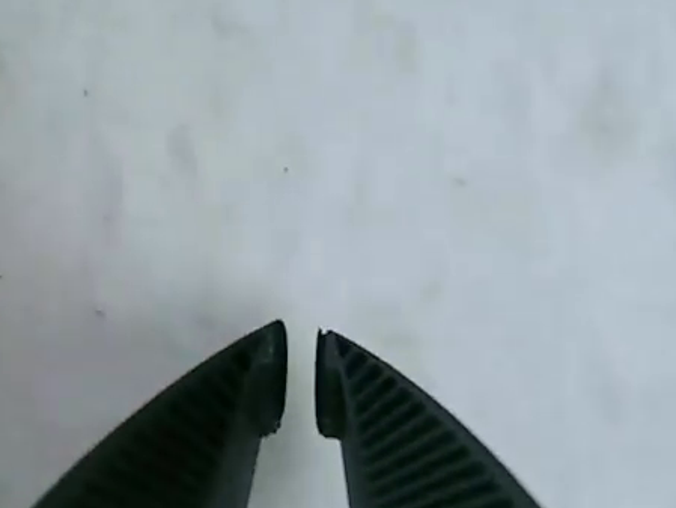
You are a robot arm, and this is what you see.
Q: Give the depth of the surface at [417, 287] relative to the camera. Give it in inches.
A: 7.3
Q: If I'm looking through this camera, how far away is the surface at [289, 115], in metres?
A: 0.186
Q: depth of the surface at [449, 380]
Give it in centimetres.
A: 18.4
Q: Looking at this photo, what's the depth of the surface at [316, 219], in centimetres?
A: 18.6
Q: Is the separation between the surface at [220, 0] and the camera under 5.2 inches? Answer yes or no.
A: No.
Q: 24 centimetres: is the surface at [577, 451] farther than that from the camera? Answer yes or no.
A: No.
